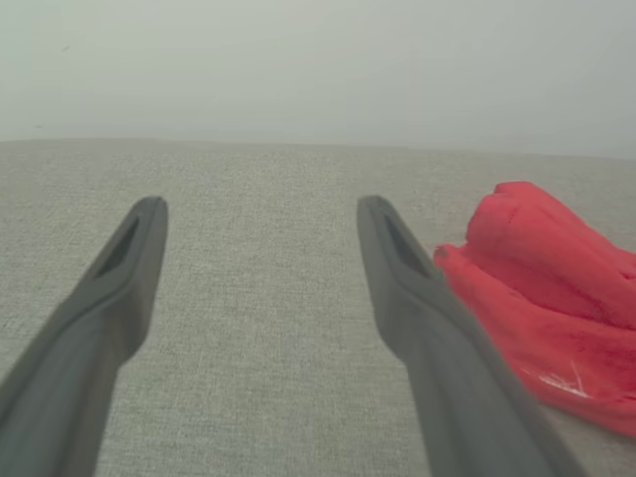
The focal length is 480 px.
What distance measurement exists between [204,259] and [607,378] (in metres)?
0.22

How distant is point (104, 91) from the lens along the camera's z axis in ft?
1.92

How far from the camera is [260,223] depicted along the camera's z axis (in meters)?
0.34

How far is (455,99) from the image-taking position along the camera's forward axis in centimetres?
59.8

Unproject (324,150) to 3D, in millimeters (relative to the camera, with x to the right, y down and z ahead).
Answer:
(6, -83, 450)

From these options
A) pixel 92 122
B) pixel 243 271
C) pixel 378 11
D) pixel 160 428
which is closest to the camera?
pixel 160 428

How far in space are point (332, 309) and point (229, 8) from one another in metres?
0.41

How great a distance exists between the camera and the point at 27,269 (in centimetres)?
28.6

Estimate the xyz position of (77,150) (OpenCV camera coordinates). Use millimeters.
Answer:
(-226, -81, 429)

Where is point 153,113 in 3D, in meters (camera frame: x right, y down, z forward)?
(-0.216, -0.163, 0.604)

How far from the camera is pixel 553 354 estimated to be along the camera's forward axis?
23.2 cm

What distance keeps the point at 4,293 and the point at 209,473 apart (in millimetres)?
166

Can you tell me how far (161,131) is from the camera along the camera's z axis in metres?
0.62

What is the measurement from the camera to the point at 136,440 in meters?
0.21

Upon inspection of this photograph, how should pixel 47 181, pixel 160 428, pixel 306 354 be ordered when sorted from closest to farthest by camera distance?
1. pixel 160 428
2. pixel 306 354
3. pixel 47 181

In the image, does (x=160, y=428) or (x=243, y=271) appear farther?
(x=243, y=271)

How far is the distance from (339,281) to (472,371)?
222 mm

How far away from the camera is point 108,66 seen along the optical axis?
0.57 m

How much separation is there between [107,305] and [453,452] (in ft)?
0.18

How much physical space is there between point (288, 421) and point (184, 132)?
1.585 feet

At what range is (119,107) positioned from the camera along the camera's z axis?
0.60 meters

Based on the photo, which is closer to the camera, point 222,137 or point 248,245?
point 248,245

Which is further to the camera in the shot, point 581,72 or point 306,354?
point 581,72
